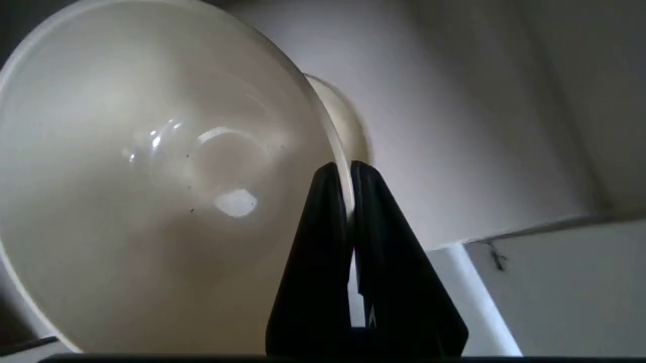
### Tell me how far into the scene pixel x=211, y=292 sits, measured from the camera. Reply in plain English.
It's roughly 0.177 m from the lens.

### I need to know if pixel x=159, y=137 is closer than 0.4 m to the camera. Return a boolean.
True

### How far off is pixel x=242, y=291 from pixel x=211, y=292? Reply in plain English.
Somewhere around 0.019 m.

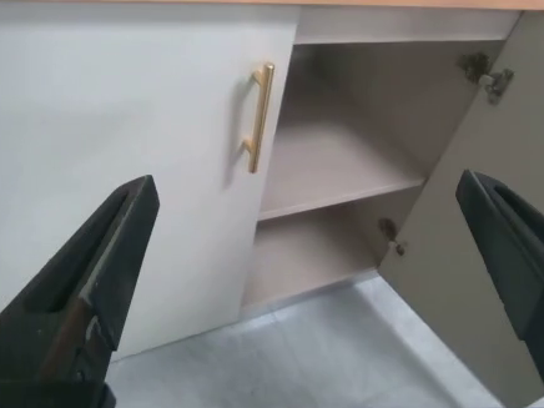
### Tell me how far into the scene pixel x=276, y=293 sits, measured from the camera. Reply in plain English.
It's roughly 0.815 m from the lens.

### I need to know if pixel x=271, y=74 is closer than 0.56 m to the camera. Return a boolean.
True

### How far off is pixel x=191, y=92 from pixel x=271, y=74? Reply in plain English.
Somewhere around 0.084 m.

